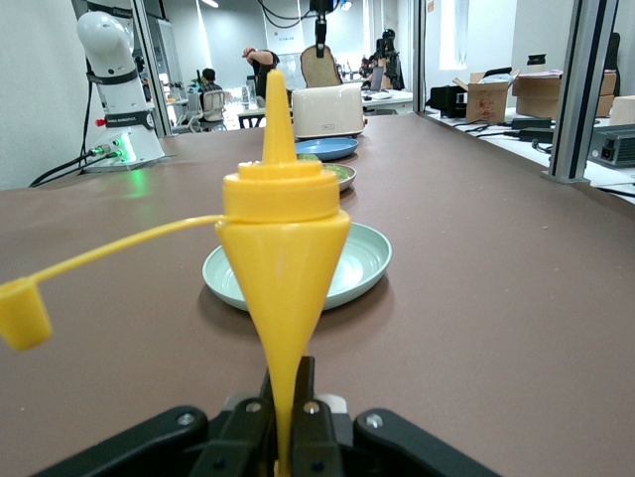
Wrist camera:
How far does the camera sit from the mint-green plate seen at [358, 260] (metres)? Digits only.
0.425
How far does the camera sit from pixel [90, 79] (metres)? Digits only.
1.065
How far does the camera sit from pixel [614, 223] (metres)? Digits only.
0.473
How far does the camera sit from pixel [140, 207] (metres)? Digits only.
0.719
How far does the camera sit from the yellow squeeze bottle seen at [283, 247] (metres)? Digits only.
0.113
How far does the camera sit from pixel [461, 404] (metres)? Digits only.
0.240
